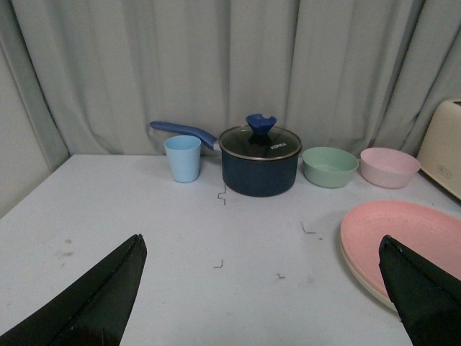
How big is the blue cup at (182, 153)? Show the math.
Real size ≈ 10.2 cm
Edges: (182, 135), (182, 182)
Size in pixels = 182 − 135 = 47 px
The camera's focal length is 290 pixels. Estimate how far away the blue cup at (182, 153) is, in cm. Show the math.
Depth = focal length × real size / size in pixels = 290 × 10.2 / 47 = 62.9 cm
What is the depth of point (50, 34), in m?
0.538
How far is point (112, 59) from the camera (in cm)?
56.7
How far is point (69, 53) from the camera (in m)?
0.567
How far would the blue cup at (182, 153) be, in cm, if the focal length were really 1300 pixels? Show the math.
Depth = focal length × real size / size in pixels = 1300 × 10.2 / 47 = 282.1 cm
